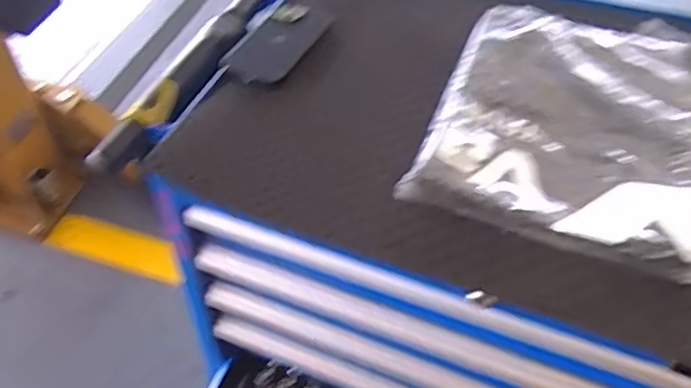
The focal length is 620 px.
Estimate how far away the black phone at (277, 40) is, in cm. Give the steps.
Edge pixels: (313, 8), (241, 81)
Physical span across the line of sight ≈ 12.2 cm
Span in pixels = √((313 − 241)² + (81 − 8)²) = 103 px
Depth = focal length × physical span / span in pixels = 620 × 12.2 / 103 = 73.4 cm
